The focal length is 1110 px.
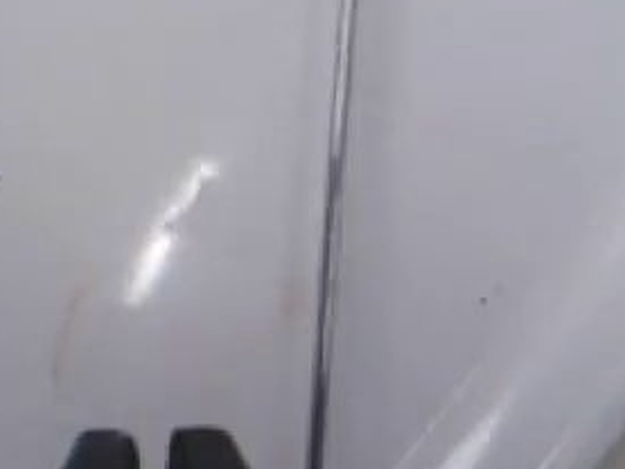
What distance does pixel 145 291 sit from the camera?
0.504 feet

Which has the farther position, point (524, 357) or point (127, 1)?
point (524, 357)

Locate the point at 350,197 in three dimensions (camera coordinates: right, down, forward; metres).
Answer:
(0.005, -0.005, 0.163)

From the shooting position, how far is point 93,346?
0.15 metres

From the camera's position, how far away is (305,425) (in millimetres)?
163

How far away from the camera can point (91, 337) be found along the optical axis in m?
0.15

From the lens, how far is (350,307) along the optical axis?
16.4cm

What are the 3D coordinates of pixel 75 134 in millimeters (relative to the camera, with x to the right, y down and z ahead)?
(-32, -14, 149)

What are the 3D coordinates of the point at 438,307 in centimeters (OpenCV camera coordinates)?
(1.8, 1.1, 16.9)

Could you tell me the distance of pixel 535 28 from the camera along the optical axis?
0.17m

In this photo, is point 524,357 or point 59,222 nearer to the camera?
point 59,222

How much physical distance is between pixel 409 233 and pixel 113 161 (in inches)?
1.77

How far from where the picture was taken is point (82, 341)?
15.1 centimetres

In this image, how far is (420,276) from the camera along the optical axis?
16.7 cm

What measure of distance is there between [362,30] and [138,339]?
5.5 centimetres

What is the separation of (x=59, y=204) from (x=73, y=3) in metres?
0.03

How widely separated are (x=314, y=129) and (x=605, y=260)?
0.161 ft

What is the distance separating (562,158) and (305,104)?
0.135ft

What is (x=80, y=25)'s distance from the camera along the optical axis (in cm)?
14.9
